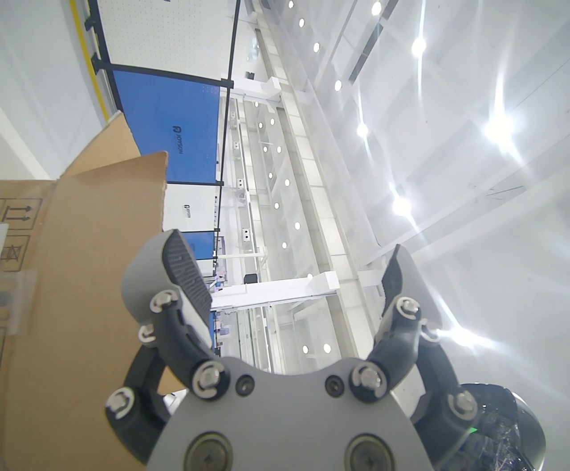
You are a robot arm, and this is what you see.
Depth of point (209, 5) from the viewer? Answer: ~1.46 metres
Which is closest to the camera between point (346, 11) and point (310, 35)? Answer: Point (346, 11)
nearer the camera? point (382, 76) or point (299, 209) Answer: Point (382, 76)
